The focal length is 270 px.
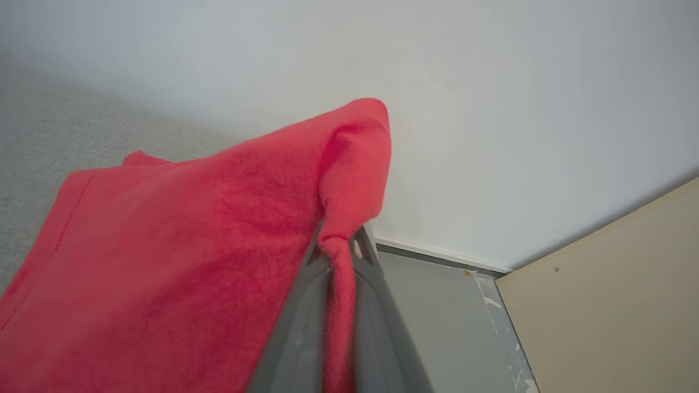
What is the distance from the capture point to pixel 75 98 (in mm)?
238

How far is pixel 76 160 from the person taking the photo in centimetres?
20.0

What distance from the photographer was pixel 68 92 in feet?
0.782

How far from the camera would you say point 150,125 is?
26.0cm

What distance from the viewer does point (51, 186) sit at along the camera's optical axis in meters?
0.181

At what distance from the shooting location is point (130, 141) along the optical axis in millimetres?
236

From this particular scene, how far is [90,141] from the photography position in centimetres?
21.6

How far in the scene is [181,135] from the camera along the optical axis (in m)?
0.272

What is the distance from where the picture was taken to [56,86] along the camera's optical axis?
23.8 cm

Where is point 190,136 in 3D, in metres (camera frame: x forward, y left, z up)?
(0.278, 0.167, 0.084)
